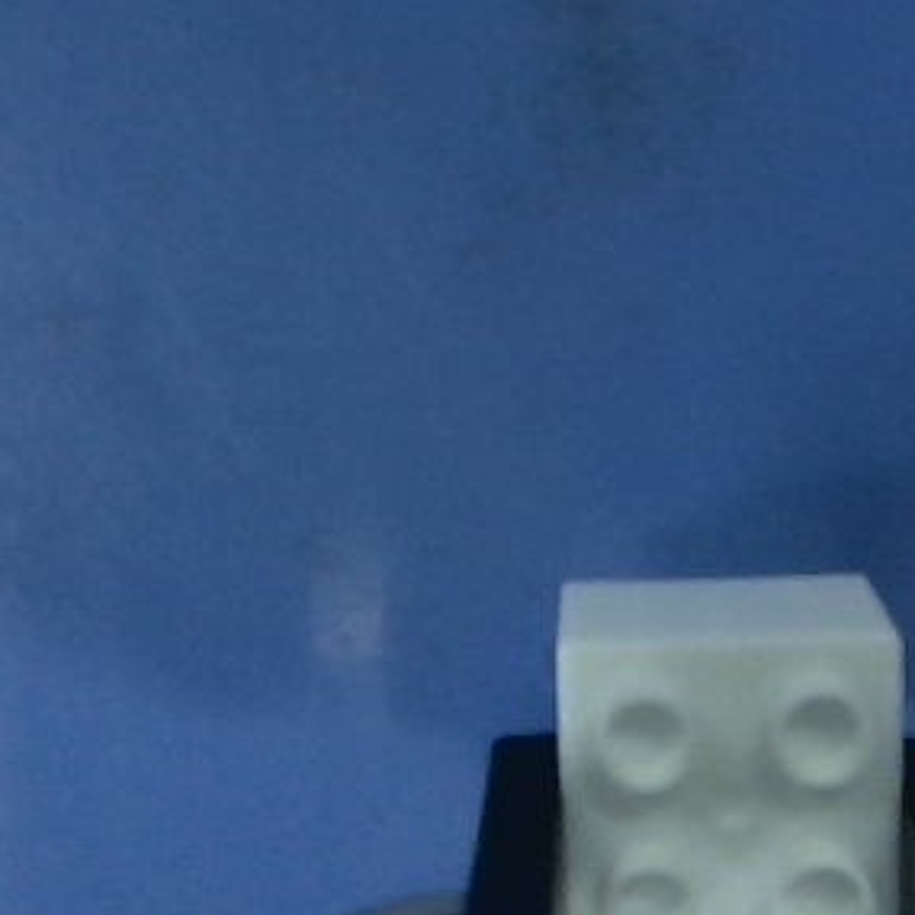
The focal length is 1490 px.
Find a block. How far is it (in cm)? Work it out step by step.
Location: (730, 711)
Opposite edges: (563, 772), (900, 772)
Apparent size = 900 - 563 = 337 px
Physical size ~ 3.2 cm
Depth = focal length * physical size / apparent size = 1490 * 3.2 / 337 = 14.1 cm
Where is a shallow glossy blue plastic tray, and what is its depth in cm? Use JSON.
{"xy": [345, 81], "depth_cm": 16.1}
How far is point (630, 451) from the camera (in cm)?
16.4
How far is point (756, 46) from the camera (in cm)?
16.1
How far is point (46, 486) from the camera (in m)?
0.17
